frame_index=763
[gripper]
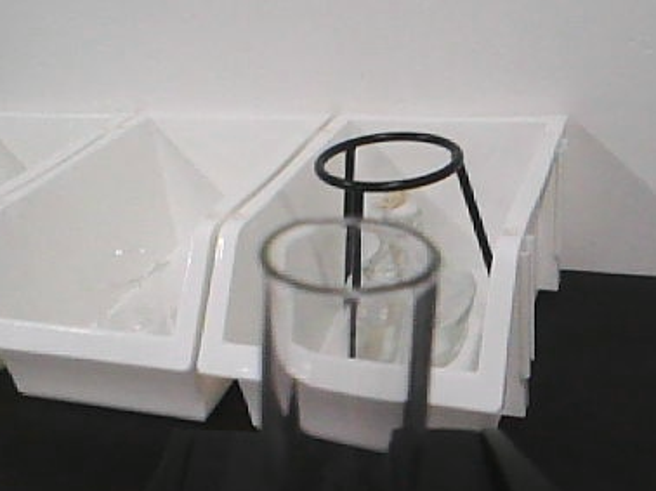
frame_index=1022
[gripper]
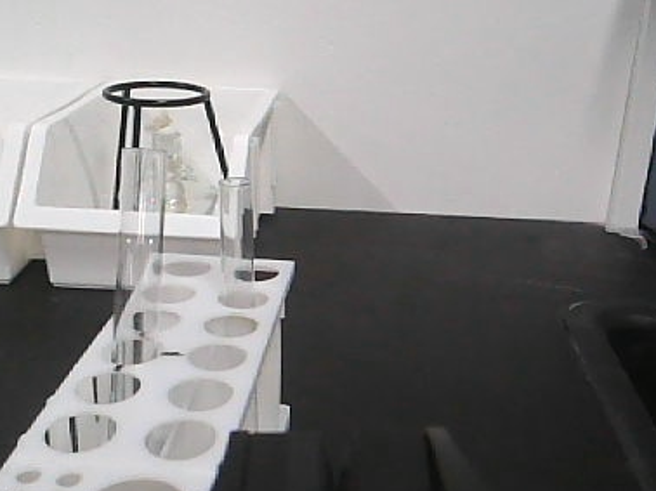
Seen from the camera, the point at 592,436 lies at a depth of 472 mm.
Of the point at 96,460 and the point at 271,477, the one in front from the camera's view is the point at 271,477.
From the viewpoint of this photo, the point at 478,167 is 804 mm away.
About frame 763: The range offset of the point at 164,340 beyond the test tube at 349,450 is 349 mm.
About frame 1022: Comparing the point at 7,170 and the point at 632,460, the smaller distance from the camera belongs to the point at 632,460.
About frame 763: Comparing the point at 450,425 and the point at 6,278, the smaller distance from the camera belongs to the point at 450,425.
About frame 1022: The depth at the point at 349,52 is 774 mm.
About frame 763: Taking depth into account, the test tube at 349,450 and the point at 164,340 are 360 mm apart.
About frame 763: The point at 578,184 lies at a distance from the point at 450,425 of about 227 mm.
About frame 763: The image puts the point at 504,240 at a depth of 408 mm.
